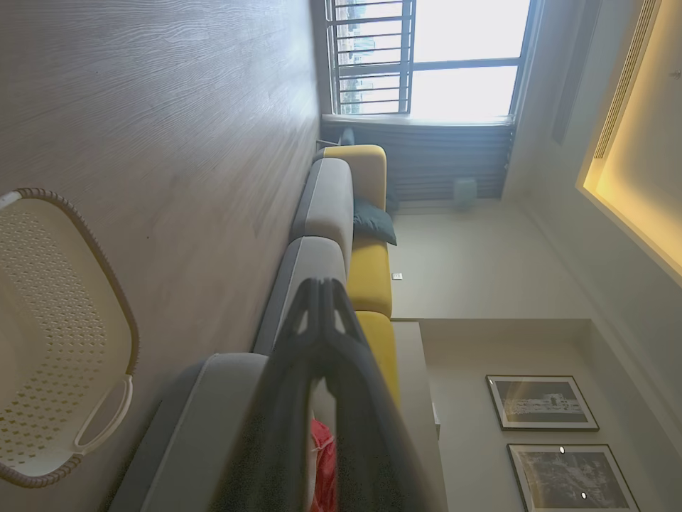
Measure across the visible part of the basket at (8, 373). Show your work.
Actual size ~ 27.6 cm
Endpoints: (8, 193), (8, 481)
Apparent size = 481 - 193 = 288 px
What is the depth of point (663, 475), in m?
2.050
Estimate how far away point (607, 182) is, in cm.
317.2
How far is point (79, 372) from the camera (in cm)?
48.4
